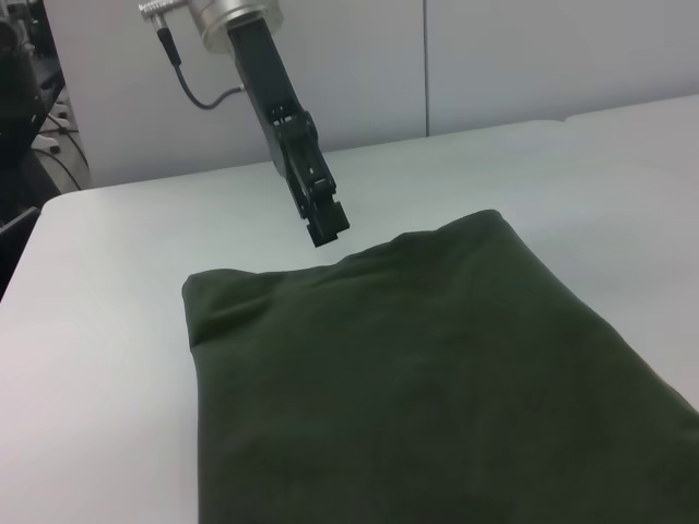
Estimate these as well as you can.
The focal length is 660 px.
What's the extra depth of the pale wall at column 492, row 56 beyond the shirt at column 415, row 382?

42.8 cm.

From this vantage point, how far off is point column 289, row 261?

52.3 cm.

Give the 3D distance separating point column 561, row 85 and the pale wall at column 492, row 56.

10.4 cm.

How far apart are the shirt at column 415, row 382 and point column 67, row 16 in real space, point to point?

55.2 cm.

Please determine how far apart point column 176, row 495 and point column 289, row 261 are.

23.9 cm.

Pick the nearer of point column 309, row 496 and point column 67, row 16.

Point column 309, row 496.

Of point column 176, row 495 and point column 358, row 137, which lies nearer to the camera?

Point column 176, row 495.

